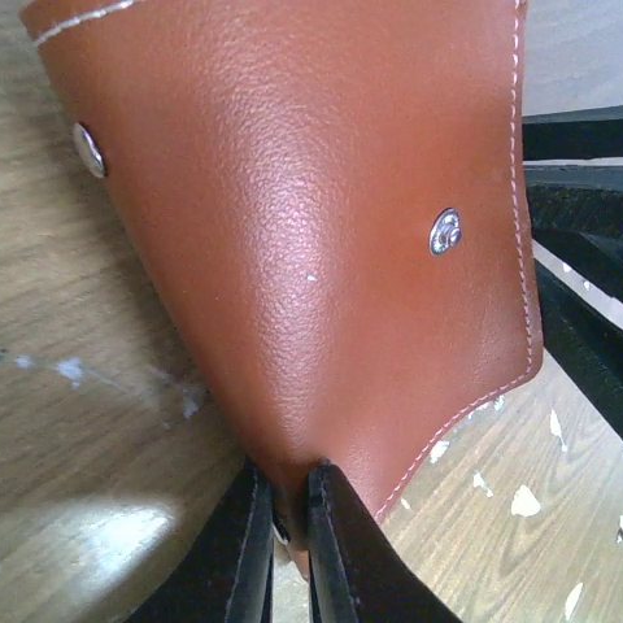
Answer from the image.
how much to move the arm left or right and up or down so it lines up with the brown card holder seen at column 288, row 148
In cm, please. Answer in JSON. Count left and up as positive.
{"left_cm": 0.0, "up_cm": 6.3}

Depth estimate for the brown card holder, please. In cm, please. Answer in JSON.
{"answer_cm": 6.8}

